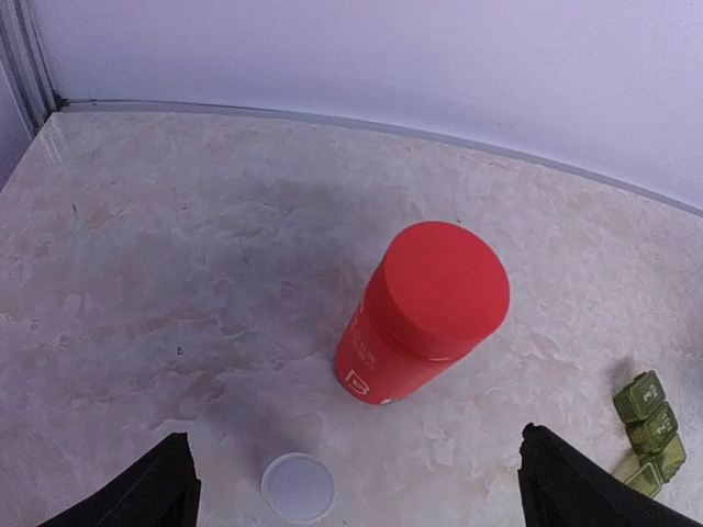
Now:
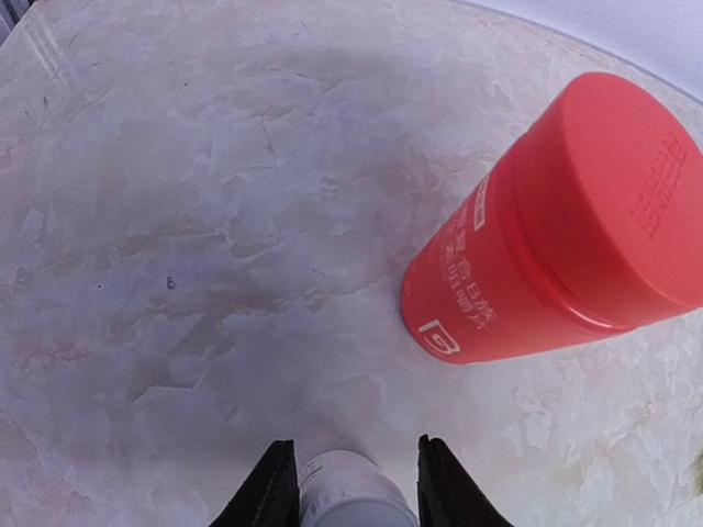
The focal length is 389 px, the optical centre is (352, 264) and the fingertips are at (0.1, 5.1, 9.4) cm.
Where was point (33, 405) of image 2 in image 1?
[72, 434]
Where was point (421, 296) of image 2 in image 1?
[343, 356]
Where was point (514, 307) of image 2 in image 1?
[382, 353]
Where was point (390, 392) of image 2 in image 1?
[330, 423]
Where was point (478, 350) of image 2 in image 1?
[381, 389]
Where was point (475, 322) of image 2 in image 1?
[368, 366]
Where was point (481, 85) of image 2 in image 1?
[400, 204]
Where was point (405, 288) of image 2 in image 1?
[337, 353]
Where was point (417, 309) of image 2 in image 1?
[343, 365]
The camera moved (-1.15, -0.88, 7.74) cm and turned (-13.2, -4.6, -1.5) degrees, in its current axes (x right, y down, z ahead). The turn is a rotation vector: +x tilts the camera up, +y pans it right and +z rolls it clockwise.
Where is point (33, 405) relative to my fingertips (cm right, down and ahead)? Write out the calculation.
In image 1: (72, 434)
Lens distortion: too large to triangulate
Depth by eye ≈ 11.7 cm
Right of the camera ≈ -13.5 cm
Down from the camera ≈ 6.0 cm
Offset = (right, down, depth) - fingertips = (-13.5, 6.0, 11.7) - (0.1, 5.1, 9.4) = (-13.6, 0.9, 2.3) cm
Between the fingers? no
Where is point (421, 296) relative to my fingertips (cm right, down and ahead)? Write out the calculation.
In image 1: (343, 356)
Lens distortion: small
With the camera's turn undone = (343, 356) rotated by (13.2, 4.6, 1.5) degrees = (373, 265)
Parallax in x = 373 - 421 = -48 px
Pixels from centre = 373 - 352 = 21 px
Depth = (focal length * move right - pixels from centre * move ahead) / parallax = (389 * (-1.15) - 21 * 7.74) / (-48) = (-447.35 - 162.54) / (-48) = -609.89 / (-48) = 12.7 cm
Right of the camera = (x - centre x) * depth / focal length = (421 - 352) * 12.7 / 389 = 2.3 cm
Down from the camera = (y - centre y) * depth / focal length = (296 - 264) * 12.7 / 389 = 1.0 cm
Offset = (right, down, depth) - fingertips = (2.3, 1.0, 12.7) - (0.1, 5.1, 9.4) = (2.2, -4.1, 3.3) cm
Between the fingers? no
